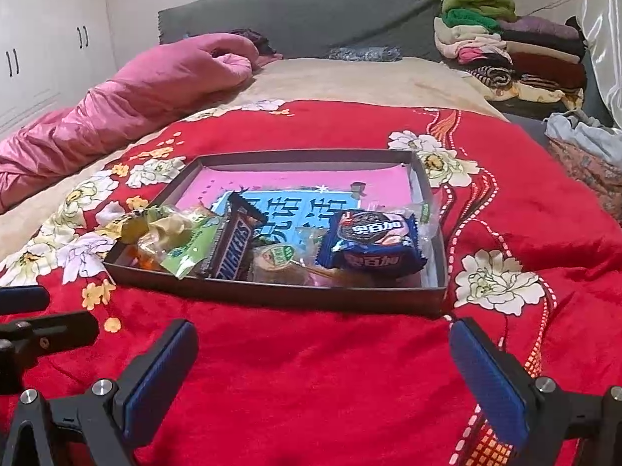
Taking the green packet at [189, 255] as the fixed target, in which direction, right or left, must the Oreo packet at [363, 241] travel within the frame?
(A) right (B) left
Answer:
B
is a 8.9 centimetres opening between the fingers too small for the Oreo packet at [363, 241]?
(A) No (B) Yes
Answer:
A
